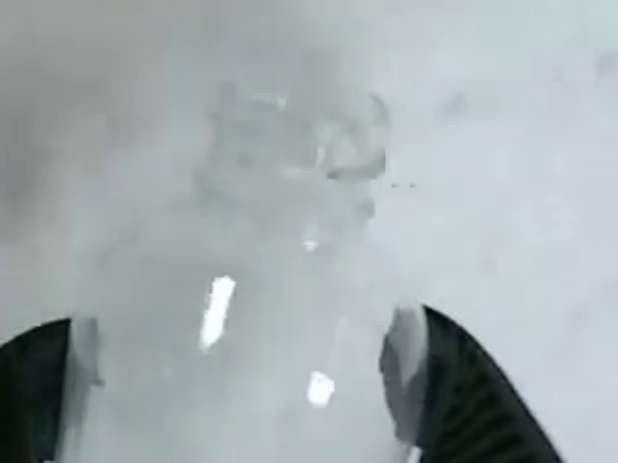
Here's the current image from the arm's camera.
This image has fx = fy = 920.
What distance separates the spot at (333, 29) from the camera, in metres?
Maybe 0.161 m.
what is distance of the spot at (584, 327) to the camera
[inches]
Depth: 7.1 in.
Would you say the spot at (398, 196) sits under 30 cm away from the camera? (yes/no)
Yes
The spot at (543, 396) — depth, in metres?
I'd estimate 0.184 m.
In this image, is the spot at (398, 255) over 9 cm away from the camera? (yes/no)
Yes
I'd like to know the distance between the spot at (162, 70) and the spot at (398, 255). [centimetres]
5.5 cm or so.
